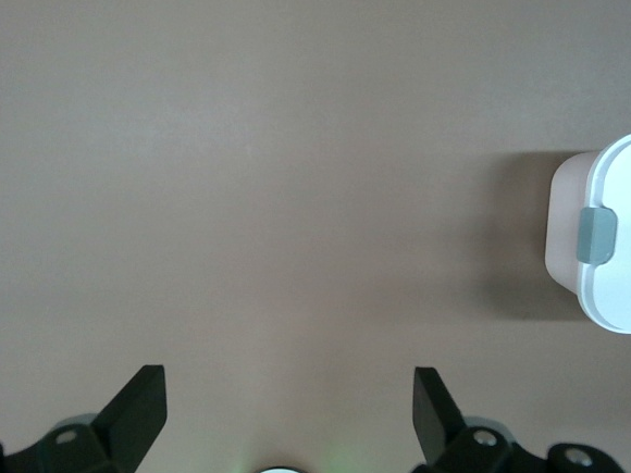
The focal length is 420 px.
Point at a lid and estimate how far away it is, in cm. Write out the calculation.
Location: (620, 215)
Endpoints: (619, 140), (619, 332)
Span in pixels = 332 - 140 = 192 px
Real span ≈ 22.4 cm
Distance from the camera = focal length × real span / span in pixels = 420 × 22.4 / 192 = 49.0 cm
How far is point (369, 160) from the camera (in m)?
0.623
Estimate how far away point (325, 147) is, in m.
0.622
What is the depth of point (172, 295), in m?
0.660
